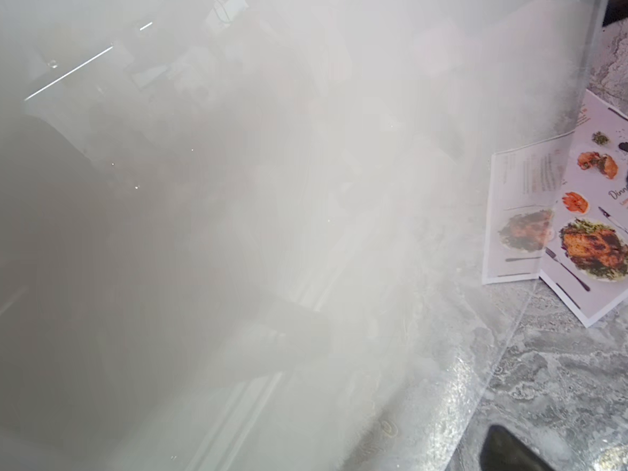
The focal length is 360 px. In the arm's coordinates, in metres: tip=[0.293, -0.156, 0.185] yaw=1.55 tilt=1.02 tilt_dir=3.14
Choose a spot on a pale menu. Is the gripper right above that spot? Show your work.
Pale menu: pixel (569, 229)
Spot straight below the gripper: (316, 463)
Error right in the image: about 0.232 m
Error up in the image: about 0.171 m
Image right, in the arm's axes = (cos(yaw), sin(yaw)) = (cos(1.55), sin(1.55)) = (0.021, 1.000)
Image up, in the arm's axes = (-sin(yaw), cos(yaw)) = (-1.000, 0.021)
Move = error right * image right + error up * image up = 0.232 * (0.021, 1.000) + 0.171 * (-1.000, 0.021) = (-0.166, 0.236) m
Goal = tip + move = (0.293, -0.156) + (-0.166, 0.236) = (0.127, 0.080) m
Length of the move = sqrt((-0.166)^2 + 0.236^2) = 0.289 m
Lined up (within 0.02 m)? 0.289 >= 0.02, so no
